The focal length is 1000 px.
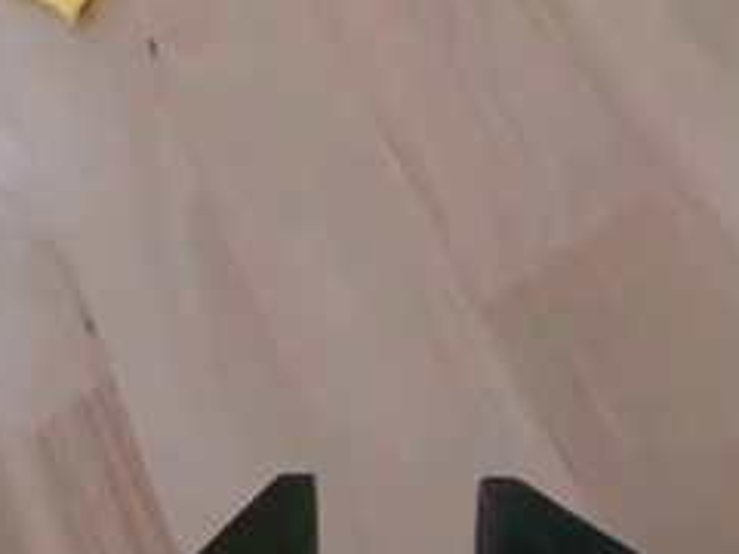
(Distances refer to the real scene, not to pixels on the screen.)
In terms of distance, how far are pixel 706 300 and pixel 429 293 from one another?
0.183 ft

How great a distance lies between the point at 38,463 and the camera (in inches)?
10.31

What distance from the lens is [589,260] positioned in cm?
19.5

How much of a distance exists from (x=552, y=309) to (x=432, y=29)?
0.231 ft

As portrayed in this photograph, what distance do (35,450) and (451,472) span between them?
12.4 centimetres

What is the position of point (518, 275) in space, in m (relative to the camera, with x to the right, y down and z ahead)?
(0.029, 0.000, 0.202)

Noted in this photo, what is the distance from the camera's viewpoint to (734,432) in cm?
17.5

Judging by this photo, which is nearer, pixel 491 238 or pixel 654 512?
pixel 654 512

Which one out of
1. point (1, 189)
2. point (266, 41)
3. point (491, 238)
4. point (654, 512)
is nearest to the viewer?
point (654, 512)

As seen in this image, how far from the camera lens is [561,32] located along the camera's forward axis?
0.686ft

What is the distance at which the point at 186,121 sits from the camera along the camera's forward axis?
0.259 m

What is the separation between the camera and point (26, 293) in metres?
0.278

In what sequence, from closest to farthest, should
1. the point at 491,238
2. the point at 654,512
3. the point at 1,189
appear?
the point at 654,512, the point at 491,238, the point at 1,189

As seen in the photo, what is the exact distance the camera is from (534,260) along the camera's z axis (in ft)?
0.661

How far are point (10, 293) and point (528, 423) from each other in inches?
6.32

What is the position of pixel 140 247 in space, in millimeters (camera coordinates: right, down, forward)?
(-60, -7, 258)

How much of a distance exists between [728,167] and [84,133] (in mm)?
171

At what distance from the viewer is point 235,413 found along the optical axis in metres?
0.231

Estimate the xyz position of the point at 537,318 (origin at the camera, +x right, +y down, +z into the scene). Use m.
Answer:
(0.032, 0.008, 0.198)

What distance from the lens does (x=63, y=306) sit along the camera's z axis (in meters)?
0.269

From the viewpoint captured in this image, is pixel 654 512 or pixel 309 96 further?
pixel 309 96

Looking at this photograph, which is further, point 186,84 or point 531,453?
point 186,84

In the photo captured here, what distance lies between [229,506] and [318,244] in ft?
0.208
